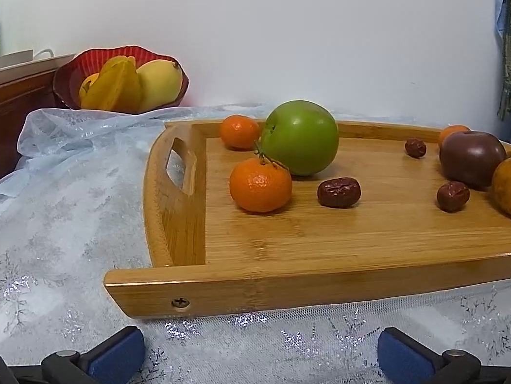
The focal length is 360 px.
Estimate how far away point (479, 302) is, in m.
0.177
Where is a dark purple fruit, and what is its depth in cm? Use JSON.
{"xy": [472, 159], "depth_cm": 27.0}
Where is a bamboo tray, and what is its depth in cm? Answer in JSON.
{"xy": [363, 273], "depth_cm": 15.9}
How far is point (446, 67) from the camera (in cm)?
66.3
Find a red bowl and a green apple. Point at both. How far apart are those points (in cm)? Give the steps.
Red bowl: at (68, 83), depth ≈ 47.1 cm
Green apple: at (300, 138), depth ≈ 25.0 cm
Offset across the image ≈ 37.7 cm
Depth offset = 47.1 − 25.0 = 22.1 cm
Total distance = √(offset across the image² + depth offset²) = √(37.7² + 22.1²) = 43.7 cm
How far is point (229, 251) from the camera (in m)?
0.197
